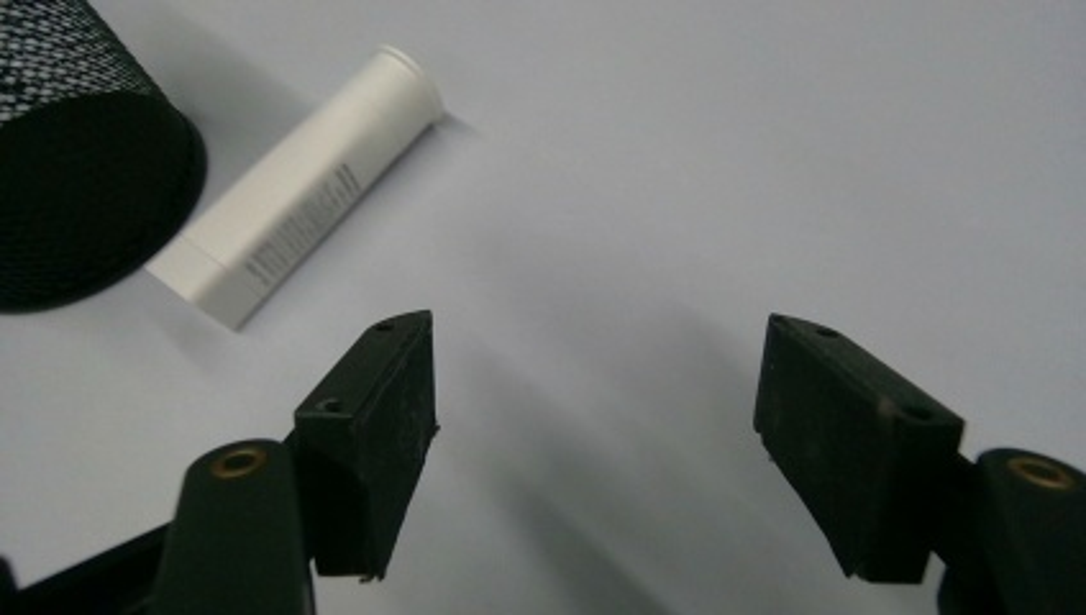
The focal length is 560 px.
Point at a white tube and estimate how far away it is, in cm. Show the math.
Pixel: (236, 252)
Opposite edges: (188, 301), (420, 70)
Size in pixels = √((420 − 188)² + (301 − 70)²) = 327 px
Actual size ≈ 8.7 cm
Depth = focal length × actual size ÷ size in pixels = 560 × 8.7 ÷ 327 = 14.9 cm
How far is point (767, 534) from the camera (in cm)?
11.9
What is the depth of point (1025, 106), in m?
0.168
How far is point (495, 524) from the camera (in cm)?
12.3
